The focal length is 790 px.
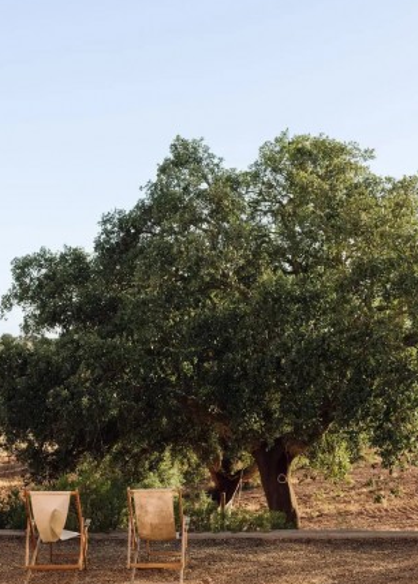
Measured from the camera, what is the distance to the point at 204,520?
1001 centimetres

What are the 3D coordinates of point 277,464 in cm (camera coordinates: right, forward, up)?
(128, 1460, -321)

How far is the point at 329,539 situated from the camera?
9.36m

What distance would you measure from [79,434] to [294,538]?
575 cm

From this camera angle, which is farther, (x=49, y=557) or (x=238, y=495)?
(x=238, y=495)

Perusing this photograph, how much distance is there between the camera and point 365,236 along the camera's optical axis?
12.9m

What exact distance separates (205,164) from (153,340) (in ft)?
12.4

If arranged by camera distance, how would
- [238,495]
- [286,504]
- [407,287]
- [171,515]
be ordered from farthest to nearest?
[238,495]
[286,504]
[407,287]
[171,515]

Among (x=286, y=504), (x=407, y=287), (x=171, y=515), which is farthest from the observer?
(x=286, y=504)

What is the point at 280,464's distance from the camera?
14596 millimetres

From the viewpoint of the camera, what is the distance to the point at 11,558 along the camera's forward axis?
872 centimetres

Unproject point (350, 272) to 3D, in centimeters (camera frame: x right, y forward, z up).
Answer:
(222, 1243, 31)

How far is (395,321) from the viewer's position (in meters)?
12.1

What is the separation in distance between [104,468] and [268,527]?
651 cm

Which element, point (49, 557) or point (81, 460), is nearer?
point (49, 557)

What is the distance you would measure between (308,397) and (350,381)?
75 centimetres

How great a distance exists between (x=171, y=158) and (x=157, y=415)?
472cm

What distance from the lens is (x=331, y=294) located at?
12.1 metres

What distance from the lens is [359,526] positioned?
18142 mm

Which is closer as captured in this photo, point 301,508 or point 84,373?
point 84,373

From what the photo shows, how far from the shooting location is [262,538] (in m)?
9.41

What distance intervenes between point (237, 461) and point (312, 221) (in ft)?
24.8

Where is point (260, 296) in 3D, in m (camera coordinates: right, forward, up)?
(0.77, 11.97, -0.07)
